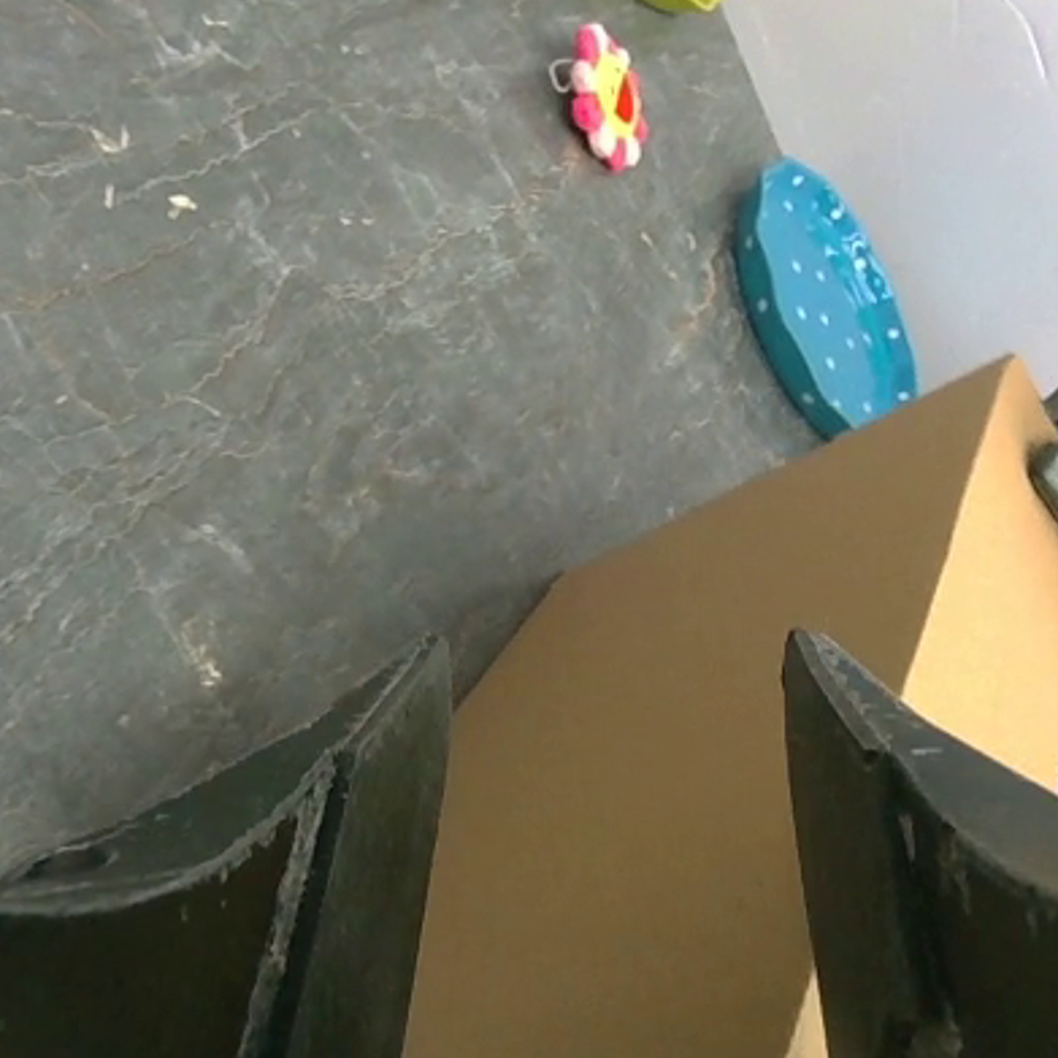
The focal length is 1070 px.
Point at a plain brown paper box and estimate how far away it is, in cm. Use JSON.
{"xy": [615, 997], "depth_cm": 16.8}
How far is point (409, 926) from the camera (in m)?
0.12
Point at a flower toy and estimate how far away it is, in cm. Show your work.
Pixel: (607, 115)
Edge pixels: (592, 26), (619, 170)
Size in the image = sqrt((619 - 592)^2 + (170 - 26)^2) = 147 px
Real size: about 6.6 cm
Depth = focal length * real size / size in the image = 1070 * 6.6 / 147 = 48.0 cm
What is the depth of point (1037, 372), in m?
0.72
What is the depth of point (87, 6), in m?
0.31
